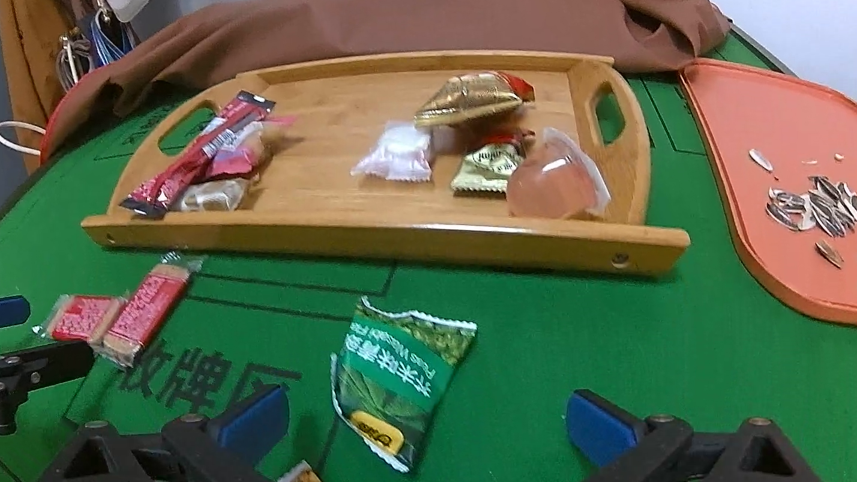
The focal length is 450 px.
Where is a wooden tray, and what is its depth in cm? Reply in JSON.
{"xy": [333, 111], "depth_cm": 34.0}
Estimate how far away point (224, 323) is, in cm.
20.9
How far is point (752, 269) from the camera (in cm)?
18.9
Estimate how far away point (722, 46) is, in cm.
45.5
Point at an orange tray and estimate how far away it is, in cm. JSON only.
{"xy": [743, 108], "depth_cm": 30.9}
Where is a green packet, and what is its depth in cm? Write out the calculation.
Location: (393, 366)
Opposite edges: (339, 353), (440, 399)
Size in pixels = sqrt((440 - 339)^2 + (399 - 353)^2) = 111 px
Real size: about 4.2 cm
Depth = focal length * real size / size in pixels = 450 * 4.2 / 111 = 17.0 cm
